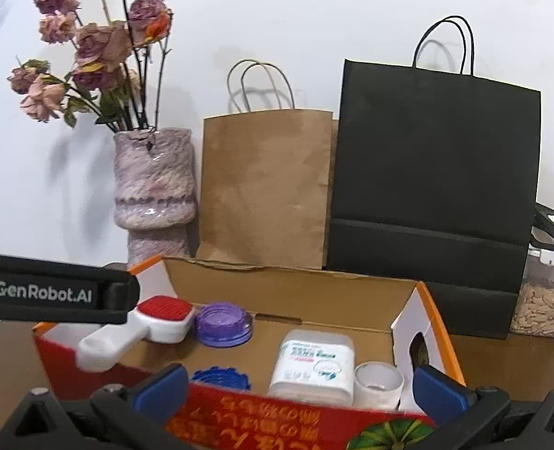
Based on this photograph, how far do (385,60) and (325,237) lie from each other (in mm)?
281

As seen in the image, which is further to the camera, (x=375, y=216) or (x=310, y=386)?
(x=375, y=216)

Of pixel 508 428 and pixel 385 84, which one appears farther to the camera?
pixel 385 84

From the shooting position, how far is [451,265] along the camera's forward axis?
0.37 metres

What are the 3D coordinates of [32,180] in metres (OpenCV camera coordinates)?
(-0.612, -0.140, 0.706)

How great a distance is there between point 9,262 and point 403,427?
199 millimetres

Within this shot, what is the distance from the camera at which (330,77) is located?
0.48 metres

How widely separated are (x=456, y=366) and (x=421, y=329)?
9.3 cm

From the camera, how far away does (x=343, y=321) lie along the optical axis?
15.30 inches

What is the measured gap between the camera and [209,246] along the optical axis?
0.53m

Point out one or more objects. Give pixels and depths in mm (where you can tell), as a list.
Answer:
- white case [315, 364]: 245 mm
- small clear cup [378, 384]
- jar [547, 292]: 342 mm

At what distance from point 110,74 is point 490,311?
567mm

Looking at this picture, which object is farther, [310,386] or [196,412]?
[310,386]

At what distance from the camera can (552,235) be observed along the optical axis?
0.33m

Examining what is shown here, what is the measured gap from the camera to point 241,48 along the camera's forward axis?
509 millimetres

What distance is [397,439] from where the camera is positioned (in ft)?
0.52

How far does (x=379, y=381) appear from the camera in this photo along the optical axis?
0.26 meters

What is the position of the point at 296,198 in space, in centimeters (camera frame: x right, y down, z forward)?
(2.5, -3.5, 45.3)
